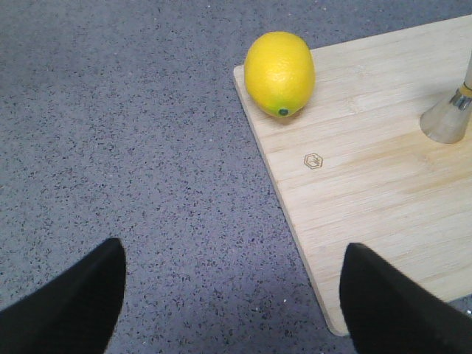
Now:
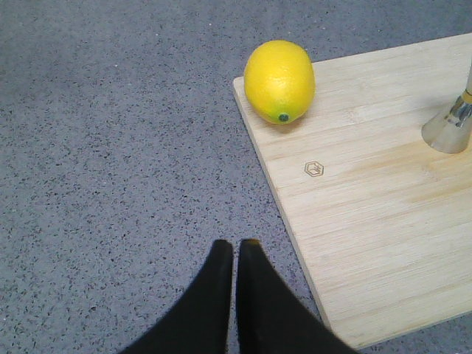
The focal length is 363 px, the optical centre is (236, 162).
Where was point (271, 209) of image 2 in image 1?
[272, 200]
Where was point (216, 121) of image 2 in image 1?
[217, 111]
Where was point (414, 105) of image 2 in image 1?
[414, 93]
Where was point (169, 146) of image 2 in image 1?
[172, 138]
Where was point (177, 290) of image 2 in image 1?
[183, 278]
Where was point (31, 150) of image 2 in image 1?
[37, 143]
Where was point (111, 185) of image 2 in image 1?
[117, 178]
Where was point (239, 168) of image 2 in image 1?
[240, 159]
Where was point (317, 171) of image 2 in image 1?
[316, 163]
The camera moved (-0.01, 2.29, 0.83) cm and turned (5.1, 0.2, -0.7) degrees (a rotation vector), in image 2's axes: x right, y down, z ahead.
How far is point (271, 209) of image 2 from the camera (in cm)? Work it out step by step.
In image 1: (272, 200)
Lens distortion: small
With the camera's turn undone = (272, 200) rotated by (-5.1, -0.2, 0.7) degrees = (271, 233)
Shift in y = 233 - 209 = 24 px
Pixels from centre = 233 - 162 = 71 px
Depth = (focal length * move down - pixels from centre * move ahead) / shift = (363 * 2.29 - 71 * 0.83) / 24 = (831.27 - 58.93) / 24 = 772.34 / 24 = 32.2 cm
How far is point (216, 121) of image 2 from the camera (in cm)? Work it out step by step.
In image 1: (217, 111)
Lens distortion: small
With the camera's turn undone = (217, 111) rotated by (-5.1, -0.2, 0.7) degrees = (216, 143)
Shift in y = 143 - 121 = 22 px
Pixels from centre = 143 - 162 = -19 px
Depth = (focal length * move down - pixels from centre * move ahead) / shift = (363 * 2.29 - (-19) * 0.83) / 22 = (831.27 - (-15.77)) / 22 = 847.04 / 22 = 38.5 cm
